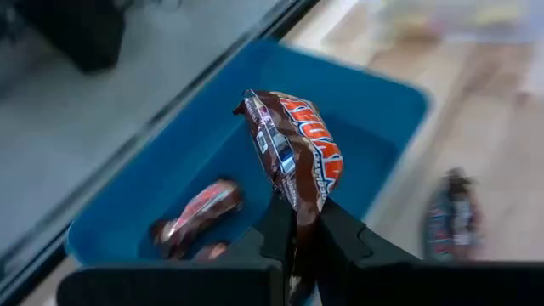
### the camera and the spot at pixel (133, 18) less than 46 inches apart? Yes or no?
no

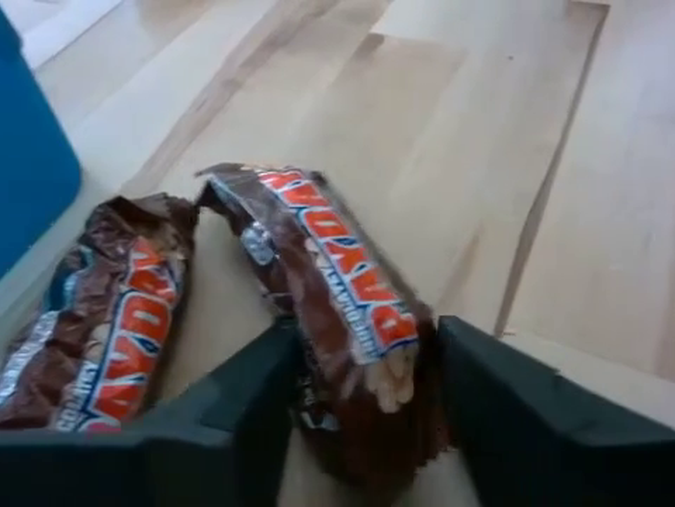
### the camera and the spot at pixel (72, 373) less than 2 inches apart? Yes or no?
no

